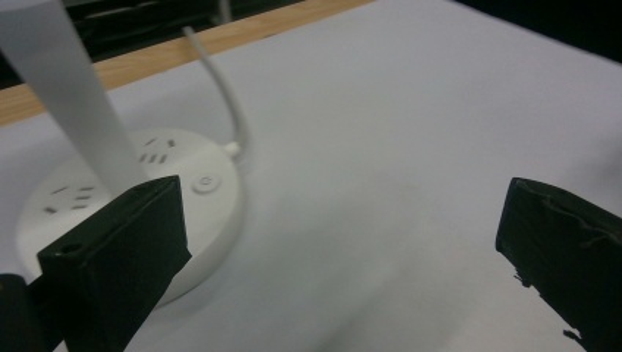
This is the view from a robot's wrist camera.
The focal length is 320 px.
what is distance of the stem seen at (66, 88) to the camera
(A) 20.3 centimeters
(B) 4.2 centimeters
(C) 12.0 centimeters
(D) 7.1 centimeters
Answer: (C)
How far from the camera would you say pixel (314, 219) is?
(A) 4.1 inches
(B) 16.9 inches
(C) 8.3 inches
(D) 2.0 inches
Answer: (C)
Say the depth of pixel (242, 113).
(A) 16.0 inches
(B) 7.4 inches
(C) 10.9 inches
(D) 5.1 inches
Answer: (C)
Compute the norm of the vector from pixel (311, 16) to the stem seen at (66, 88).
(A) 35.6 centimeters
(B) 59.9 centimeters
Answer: (A)
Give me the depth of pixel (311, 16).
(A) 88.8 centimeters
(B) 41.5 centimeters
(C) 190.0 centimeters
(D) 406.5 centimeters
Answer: (B)
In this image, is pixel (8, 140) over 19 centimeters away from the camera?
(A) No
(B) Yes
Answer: (B)
